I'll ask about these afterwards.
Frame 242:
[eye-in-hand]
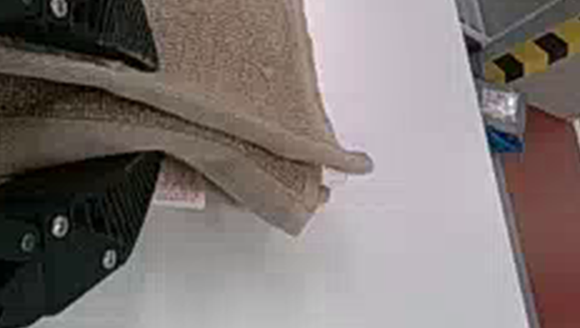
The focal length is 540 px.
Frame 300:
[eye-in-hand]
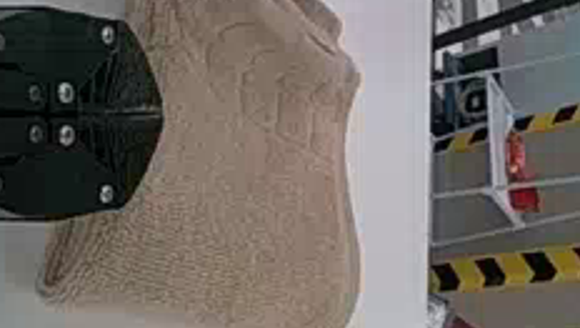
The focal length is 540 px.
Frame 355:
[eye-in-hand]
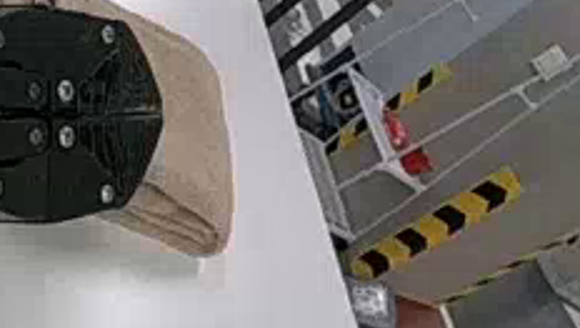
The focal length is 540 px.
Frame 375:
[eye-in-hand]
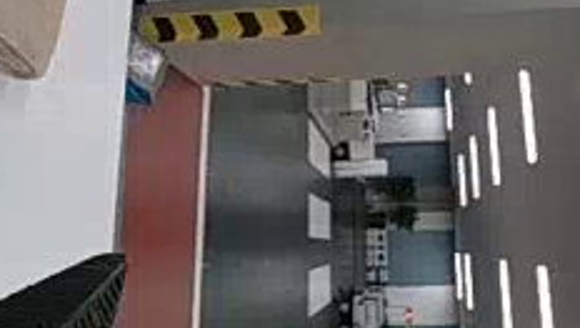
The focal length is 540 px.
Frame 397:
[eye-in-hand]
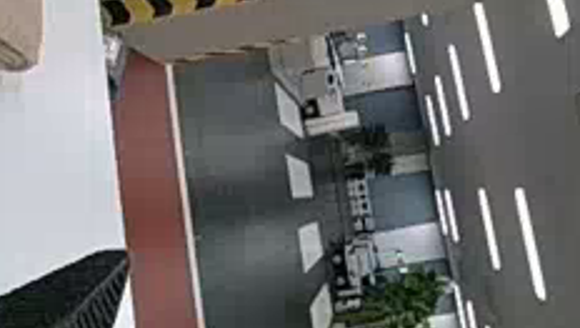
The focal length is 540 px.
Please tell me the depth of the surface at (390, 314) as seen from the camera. 868.0 cm
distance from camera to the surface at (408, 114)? 1022.7 cm
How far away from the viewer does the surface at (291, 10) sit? 252.9 cm
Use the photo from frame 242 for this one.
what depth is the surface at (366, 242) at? 27.3 cm
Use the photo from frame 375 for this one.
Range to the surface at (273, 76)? 290.2 cm
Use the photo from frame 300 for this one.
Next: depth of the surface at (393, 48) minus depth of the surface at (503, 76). -191.8 cm
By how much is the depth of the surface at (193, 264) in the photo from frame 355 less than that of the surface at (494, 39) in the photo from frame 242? 170.7 cm
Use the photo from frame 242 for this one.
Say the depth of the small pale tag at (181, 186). 22.0 cm
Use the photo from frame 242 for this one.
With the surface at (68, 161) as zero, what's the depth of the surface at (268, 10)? 8.3 cm
